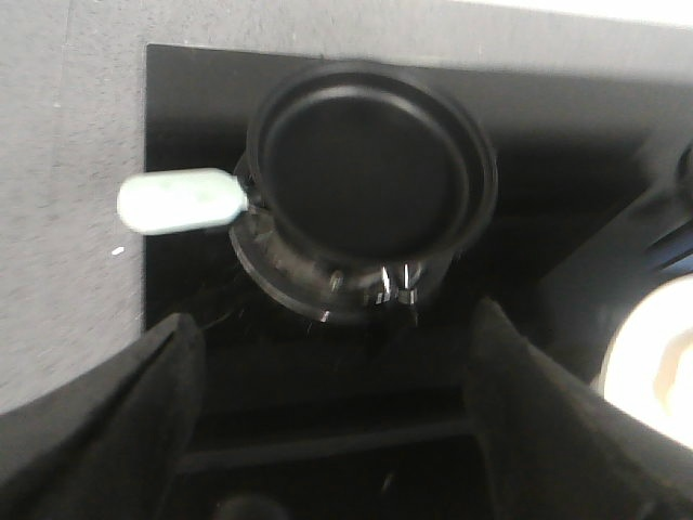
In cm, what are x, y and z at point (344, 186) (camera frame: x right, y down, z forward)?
(-0.2, -3.4, 35.4)

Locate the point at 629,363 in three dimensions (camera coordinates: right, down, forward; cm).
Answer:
(18.3, 8.1, 35.0)

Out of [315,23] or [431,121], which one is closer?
[431,121]

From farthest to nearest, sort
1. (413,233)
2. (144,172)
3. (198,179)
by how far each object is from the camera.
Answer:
(144,172) → (413,233) → (198,179)

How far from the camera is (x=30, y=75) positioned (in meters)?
0.414

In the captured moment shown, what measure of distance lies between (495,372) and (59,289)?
32.6 centimetres

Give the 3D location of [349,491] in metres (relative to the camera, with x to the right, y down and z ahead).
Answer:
(0.001, 0.156, 0.332)

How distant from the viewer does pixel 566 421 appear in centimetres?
8.0

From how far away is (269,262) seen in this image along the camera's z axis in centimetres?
37.6

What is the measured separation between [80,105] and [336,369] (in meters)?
0.279

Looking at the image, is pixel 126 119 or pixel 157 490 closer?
pixel 157 490

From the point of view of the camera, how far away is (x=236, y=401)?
34.1cm

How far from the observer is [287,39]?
496 mm

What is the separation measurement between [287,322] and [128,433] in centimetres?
29.0

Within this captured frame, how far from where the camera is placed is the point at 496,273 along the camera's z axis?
0.425 metres

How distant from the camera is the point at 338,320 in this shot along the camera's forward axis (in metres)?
0.376

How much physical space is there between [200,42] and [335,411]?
330 mm

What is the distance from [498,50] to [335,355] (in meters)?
0.377

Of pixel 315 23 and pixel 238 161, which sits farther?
pixel 315 23

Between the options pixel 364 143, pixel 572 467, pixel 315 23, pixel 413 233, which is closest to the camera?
pixel 572 467

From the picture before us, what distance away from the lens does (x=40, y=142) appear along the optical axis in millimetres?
392

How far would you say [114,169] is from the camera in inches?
15.60
